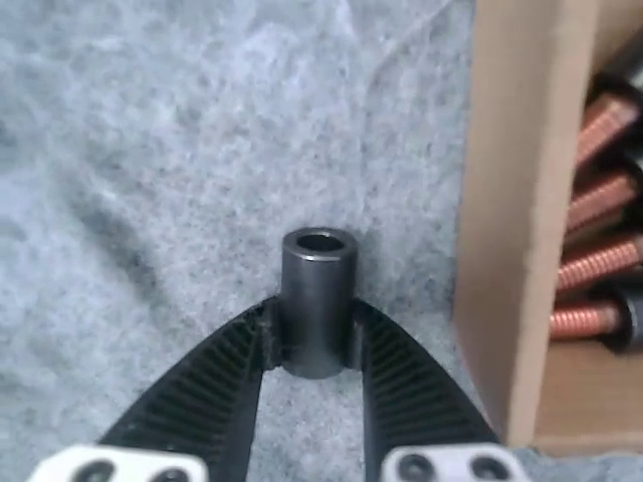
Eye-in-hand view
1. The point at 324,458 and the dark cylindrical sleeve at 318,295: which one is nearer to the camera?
Of the point at 324,458 and the dark cylindrical sleeve at 318,295, the camera is closer to the dark cylindrical sleeve at 318,295.
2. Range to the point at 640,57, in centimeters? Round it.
Seen from the camera, the point at 640,57 lies at a depth of 11 cm.
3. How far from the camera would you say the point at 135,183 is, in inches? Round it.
The z-distance from the camera to the point at 135,183 is 5 in.
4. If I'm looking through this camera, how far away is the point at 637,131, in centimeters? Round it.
The distance from the camera to the point at 637,131 is 12 cm.
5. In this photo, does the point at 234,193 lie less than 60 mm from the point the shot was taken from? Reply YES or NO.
NO.
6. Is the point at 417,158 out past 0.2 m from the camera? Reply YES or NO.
NO.
